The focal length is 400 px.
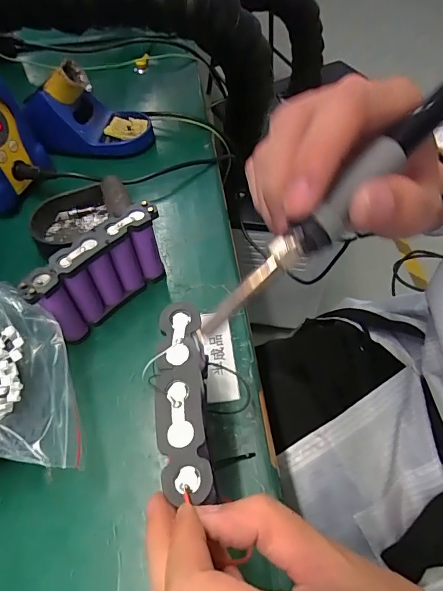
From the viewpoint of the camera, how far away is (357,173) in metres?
0.164

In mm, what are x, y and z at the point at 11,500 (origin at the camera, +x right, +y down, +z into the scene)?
(-142, 138, 273)

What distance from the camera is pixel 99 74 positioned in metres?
0.657

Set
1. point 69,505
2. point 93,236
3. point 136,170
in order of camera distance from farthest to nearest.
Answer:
point 136,170
point 93,236
point 69,505

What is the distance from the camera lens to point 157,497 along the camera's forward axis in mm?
187

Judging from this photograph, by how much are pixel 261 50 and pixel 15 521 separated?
0.659 meters

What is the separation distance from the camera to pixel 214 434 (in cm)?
29.1

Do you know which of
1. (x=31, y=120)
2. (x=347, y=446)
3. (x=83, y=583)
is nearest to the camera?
(x=83, y=583)

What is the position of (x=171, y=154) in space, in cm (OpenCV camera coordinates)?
(-6.4, -18.2, 52.1)

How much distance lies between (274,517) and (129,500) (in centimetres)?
14.1

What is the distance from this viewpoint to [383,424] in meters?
0.394

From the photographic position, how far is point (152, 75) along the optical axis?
666 mm

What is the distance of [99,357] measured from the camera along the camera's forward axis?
33.3cm

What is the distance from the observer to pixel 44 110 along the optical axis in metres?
0.454

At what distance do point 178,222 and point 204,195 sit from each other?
0.052m

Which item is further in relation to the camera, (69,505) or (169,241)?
(169,241)

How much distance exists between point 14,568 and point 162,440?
14.5 centimetres

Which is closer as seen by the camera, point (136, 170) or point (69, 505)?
point (69, 505)

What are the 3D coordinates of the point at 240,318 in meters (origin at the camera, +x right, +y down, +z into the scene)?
(0.017, 0.020, 0.350)

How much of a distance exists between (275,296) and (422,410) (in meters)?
0.774

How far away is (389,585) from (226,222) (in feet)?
1.092

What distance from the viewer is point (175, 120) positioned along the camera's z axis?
0.542 metres

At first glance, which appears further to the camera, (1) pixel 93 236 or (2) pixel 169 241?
(2) pixel 169 241
